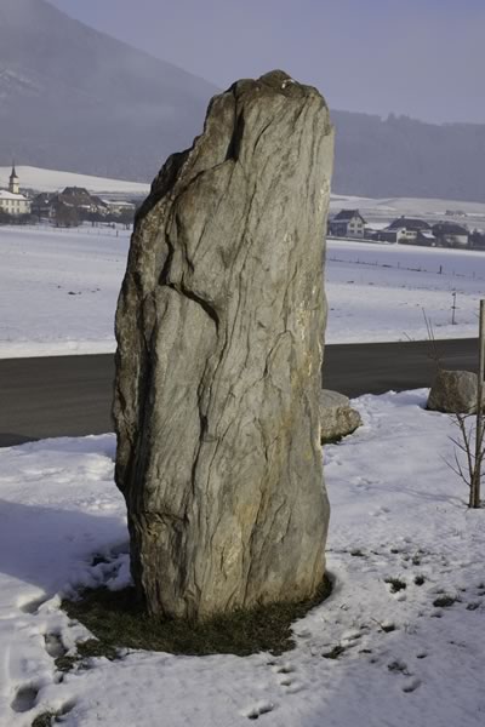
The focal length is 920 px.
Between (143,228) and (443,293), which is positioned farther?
(443,293)

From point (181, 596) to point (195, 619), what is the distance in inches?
6.9

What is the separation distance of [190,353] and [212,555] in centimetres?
117

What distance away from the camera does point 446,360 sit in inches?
760

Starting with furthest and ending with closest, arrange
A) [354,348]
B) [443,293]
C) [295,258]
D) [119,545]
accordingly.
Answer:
[443,293] → [354,348] → [119,545] → [295,258]

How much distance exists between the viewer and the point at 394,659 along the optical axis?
496 cm

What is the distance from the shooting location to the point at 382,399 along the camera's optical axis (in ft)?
44.8

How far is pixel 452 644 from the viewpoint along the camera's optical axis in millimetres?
5133

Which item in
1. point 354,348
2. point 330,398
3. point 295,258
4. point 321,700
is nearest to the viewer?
point 321,700

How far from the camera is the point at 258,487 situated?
5383mm

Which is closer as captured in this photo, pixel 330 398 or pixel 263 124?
pixel 263 124

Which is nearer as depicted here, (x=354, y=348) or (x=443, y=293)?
(x=354, y=348)

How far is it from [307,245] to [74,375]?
1011 cm

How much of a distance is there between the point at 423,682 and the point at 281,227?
8.43 ft

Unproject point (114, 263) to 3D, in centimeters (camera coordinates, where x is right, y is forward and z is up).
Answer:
(-695, 4991, 544)

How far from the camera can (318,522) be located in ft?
18.7

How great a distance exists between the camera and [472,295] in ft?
147

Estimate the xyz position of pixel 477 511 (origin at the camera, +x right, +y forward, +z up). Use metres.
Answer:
(1.96, 7.69, -1.24)

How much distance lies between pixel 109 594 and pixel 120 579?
0.64 feet

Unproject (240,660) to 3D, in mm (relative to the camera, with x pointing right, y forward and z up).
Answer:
(-10, 4863, -1577)

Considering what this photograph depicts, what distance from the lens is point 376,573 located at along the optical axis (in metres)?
6.18

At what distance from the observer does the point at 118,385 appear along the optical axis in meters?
5.35

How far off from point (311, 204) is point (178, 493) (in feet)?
6.03
